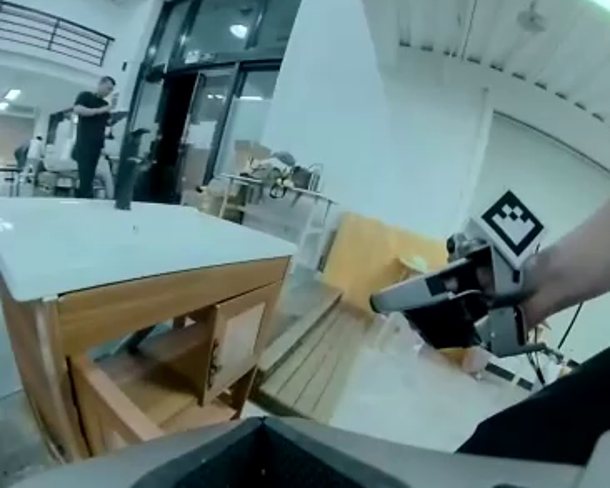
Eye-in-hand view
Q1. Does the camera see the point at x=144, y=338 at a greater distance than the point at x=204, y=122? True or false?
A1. false

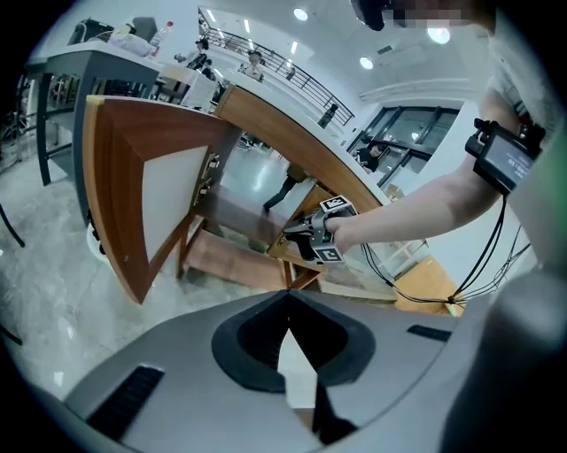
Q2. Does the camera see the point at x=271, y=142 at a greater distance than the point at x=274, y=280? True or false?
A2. false

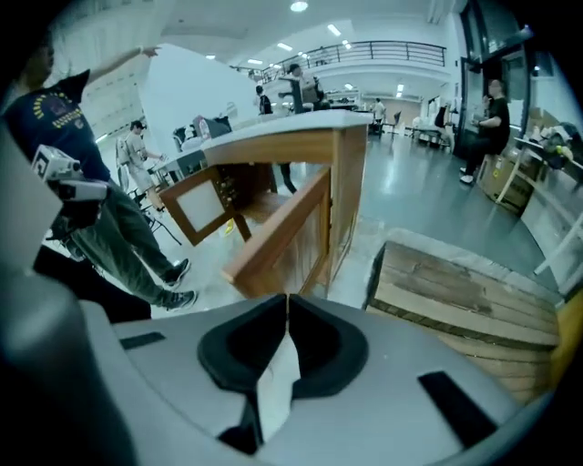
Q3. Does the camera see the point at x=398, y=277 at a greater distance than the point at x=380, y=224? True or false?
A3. false

